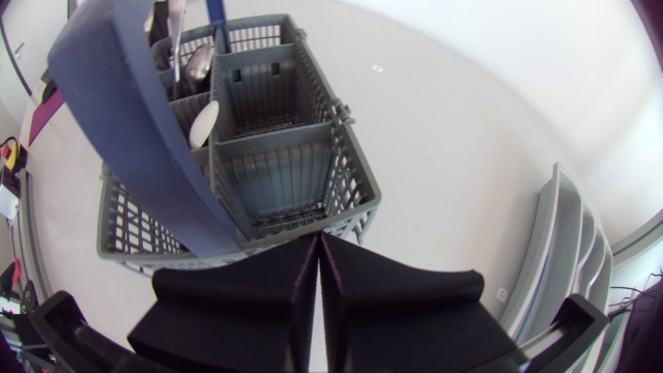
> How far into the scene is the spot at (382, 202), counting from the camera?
Depth: 23.6 cm.
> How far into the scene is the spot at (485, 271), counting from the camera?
Depth: 20.1 cm.
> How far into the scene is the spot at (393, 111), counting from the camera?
Depth: 30.9 cm.
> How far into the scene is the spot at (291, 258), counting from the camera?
Depth: 6.9 cm.
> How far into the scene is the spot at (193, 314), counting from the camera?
Depth: 3.6 cm.
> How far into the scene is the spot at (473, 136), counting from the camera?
Depth: 30.6 cm.
